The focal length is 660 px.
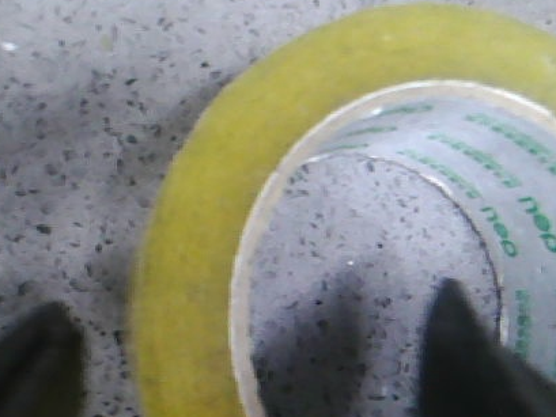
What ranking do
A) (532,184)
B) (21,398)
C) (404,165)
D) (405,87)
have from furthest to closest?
(404,165), (532,184), (405,87), (21,398)

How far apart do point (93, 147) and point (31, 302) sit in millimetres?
36

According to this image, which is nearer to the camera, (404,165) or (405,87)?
(405,87)

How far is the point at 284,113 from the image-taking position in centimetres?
10.9

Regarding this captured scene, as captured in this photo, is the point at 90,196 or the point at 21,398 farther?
the point at 90,196

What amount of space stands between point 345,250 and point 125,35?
2.81 inches

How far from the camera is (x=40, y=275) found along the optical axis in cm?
14.0

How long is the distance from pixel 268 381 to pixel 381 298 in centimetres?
3.3

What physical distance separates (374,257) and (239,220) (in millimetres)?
64

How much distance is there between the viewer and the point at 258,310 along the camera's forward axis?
0.494 feet

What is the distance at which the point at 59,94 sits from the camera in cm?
14.7

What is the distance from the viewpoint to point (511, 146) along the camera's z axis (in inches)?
5.20

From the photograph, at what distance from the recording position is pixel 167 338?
100 millimetres

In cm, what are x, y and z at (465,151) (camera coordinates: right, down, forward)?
(4.0, -1.2, 14.3)

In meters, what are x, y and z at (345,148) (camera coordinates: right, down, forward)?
(0.016, -0.014, 0.159)

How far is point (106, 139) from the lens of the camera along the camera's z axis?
0.148 metres

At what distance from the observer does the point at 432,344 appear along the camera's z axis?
0.381 ft

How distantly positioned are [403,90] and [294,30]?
0.185 ft

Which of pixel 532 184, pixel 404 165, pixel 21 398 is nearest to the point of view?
pixel 21 398

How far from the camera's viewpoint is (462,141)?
14.0cm

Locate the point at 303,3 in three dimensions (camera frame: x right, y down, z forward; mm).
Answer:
(6, -51, 167)

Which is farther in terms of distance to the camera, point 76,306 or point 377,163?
point 377,163

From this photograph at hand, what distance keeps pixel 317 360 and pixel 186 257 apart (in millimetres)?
62
